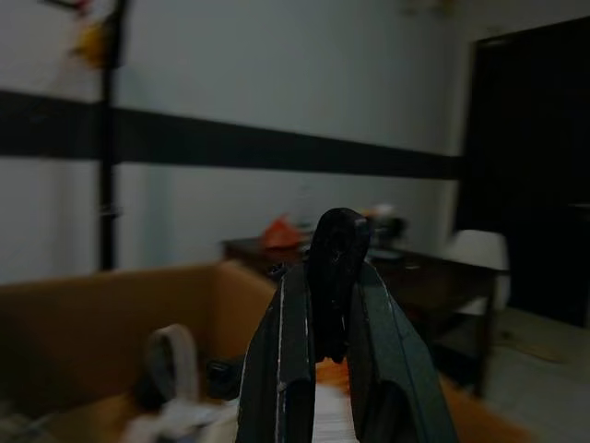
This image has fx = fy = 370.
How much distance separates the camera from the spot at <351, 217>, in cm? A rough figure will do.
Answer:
9 centimetres
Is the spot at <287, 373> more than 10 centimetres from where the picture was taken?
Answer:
No
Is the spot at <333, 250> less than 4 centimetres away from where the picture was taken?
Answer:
No
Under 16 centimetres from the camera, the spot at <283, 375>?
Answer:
Yes
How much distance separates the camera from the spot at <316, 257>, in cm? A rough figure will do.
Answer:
9 centimetres
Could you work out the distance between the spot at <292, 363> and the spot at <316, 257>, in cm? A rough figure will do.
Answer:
3 centimetres
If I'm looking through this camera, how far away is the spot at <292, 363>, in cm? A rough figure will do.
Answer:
7 centimetres
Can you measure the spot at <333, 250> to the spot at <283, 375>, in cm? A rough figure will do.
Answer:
3 centimetres
